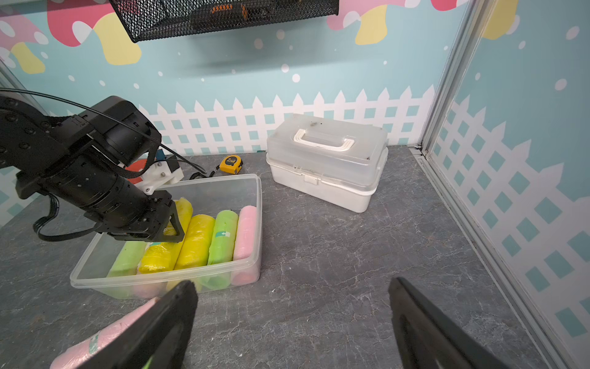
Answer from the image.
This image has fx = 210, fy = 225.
Tell me the sideways offset of the box seen at 218,200 relative to the end effector. (in centimeters) Positive means right.
-17.5

What's the fingertip-to-target distance if the target is the yellow roll seen at 193,256? (in centimeters)
33.9

Compute the depth of the box seen at 218,200 in camera coordinates. (in centimeters)
49.0

